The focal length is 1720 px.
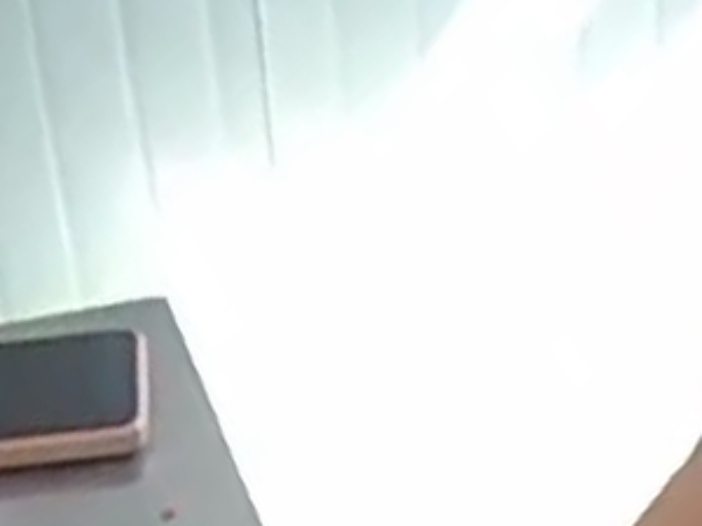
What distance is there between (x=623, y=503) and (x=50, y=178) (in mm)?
877

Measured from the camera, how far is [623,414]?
2.340 metres

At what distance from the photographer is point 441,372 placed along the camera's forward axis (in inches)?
88.20

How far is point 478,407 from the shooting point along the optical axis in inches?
89.42

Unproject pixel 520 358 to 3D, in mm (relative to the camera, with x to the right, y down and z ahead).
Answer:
(222, 127, 2288)

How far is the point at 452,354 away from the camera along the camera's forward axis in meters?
2.244

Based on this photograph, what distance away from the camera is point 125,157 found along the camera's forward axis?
7.482ft

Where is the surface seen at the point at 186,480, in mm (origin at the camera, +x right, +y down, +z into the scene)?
(-57, 75, 590)

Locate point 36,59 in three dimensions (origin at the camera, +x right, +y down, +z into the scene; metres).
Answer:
(-0.393, -0.255, 2.142)

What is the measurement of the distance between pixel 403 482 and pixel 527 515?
0.592ft

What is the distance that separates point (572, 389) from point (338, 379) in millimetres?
338

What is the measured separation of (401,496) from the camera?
2.246 metres

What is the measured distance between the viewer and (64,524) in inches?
23.18

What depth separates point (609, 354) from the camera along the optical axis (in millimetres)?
2332

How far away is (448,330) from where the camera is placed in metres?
2.236
